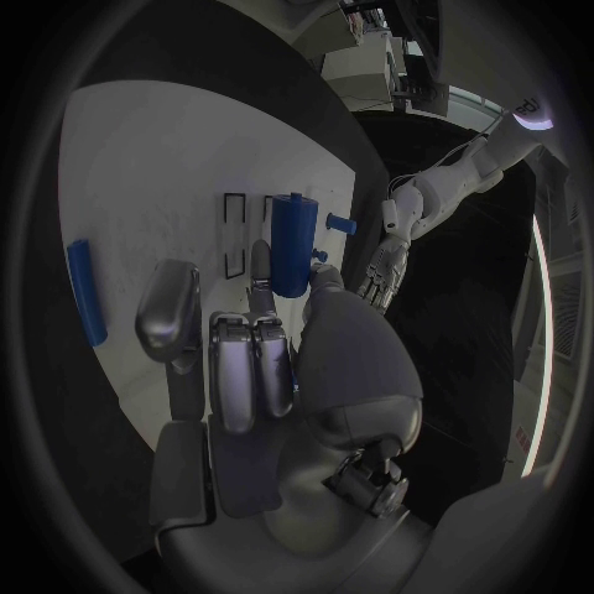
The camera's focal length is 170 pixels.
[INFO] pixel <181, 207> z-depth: 10cm.
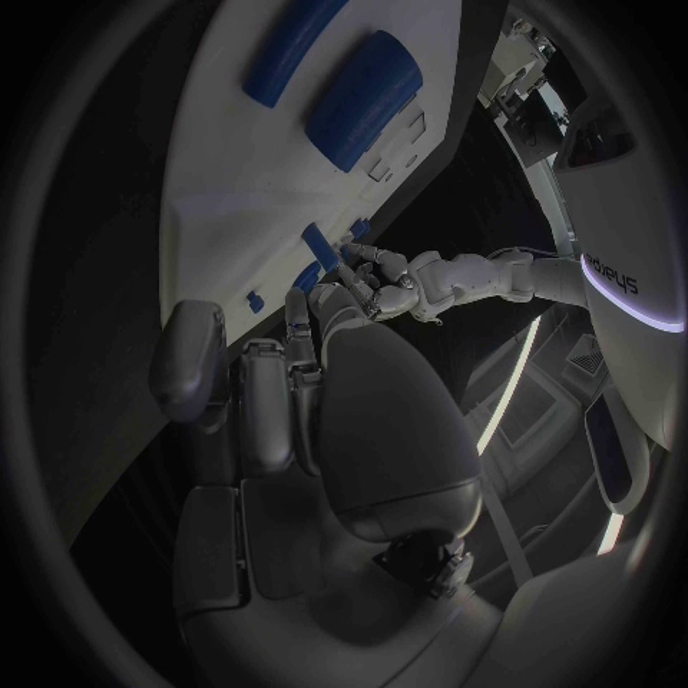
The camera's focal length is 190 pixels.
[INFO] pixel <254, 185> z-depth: 8cm.
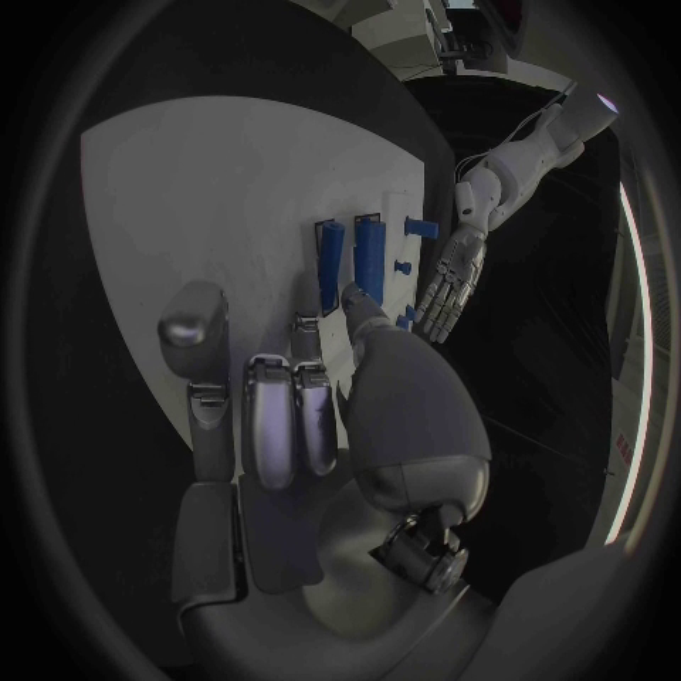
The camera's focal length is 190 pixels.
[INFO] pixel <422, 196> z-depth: 27cm.
